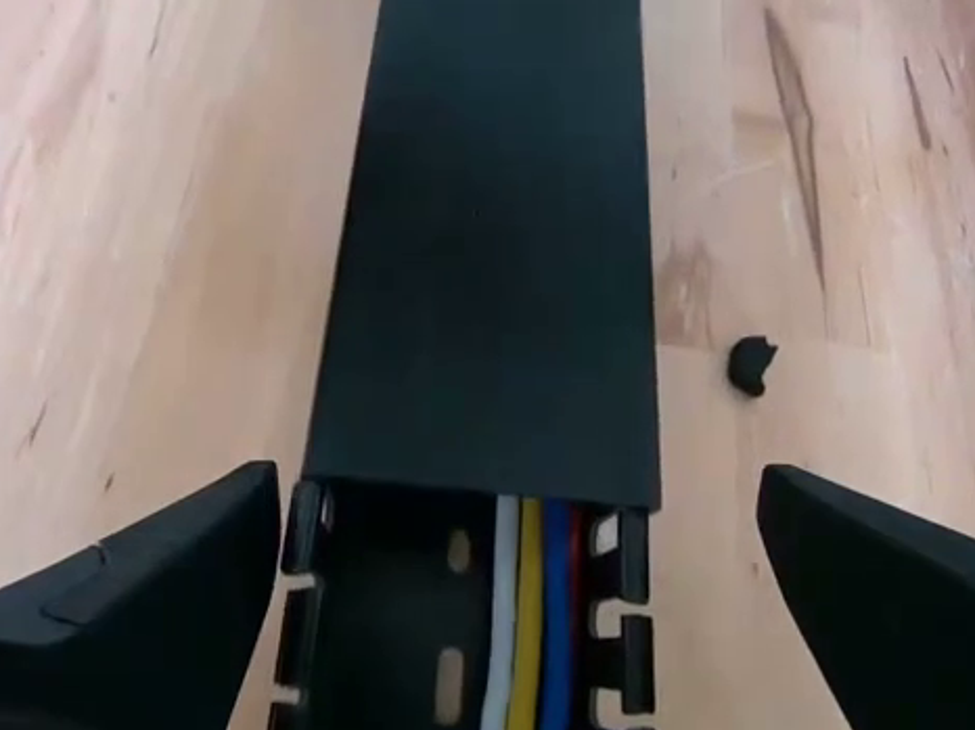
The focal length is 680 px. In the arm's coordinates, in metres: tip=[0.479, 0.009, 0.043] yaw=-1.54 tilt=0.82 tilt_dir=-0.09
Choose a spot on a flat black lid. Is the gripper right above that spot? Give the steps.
Flat black lid: at (486, 233)
Going straight down, the gripper lands at: (532, 502)
Gap right in the picture ≈ -0.010 m
Gap up in the picture ≈ 0.037 m
Picture right, in the arm's axes = (cos(yaw), sin(yaw)) = (cos(-1.54), sin(-1.54)) = (0.031, -1.000)
Picture up, in the arm's axes = (-sin(yaw), cos(yaw)) = (1.000, 0.031)
Move = gap right * picture right + gap up * picture up = -0.010 * (0.031, -1.000) + 0.037 * (1.000, 0.031) = (0.037, 0.011) m
Target = tip + move = (0.479, 0.009) + (0.037, 0.011) = (0.516, 0.020) m
Length of the move = sqrt(0.037^2 + 0.011^2) = 0.039 m
Lined up (within 0.02 m)? 0.039 >= 0.02, so no
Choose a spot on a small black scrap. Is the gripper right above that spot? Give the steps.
Small black scrap: at (756, 362)
Going straight down, the gripper lands at: (532, 502)
Gap right in the picture ≈ 0.060 m
Gap up in the picture ≈ 0.043 m
Picture right, in the arm's axes = (cos(yaw), sin(yaw)) = (cos(-1.54), sin(-1.54)) = (0.031, -1.000)
Picture up, in the arm's axes = (-sin(yaw), cos(yaw)) = (1.000, 0.031)
Move = gap right * picture right + gap up * picture up = 0.060 * (0.031, -1.000) + 0.043 * (1.000, 0.031) = (0.045, -0.059) m
Target = tip + move = (0.479, 0.009) + (0.045, -0.059) = (0.524, -0.050) m
Length of the move = sqrt(0.045^2 + (-0.059)^2) = 0.074 m
Lined up (within 0.02 m)? 0.074 >= 0.02, so no
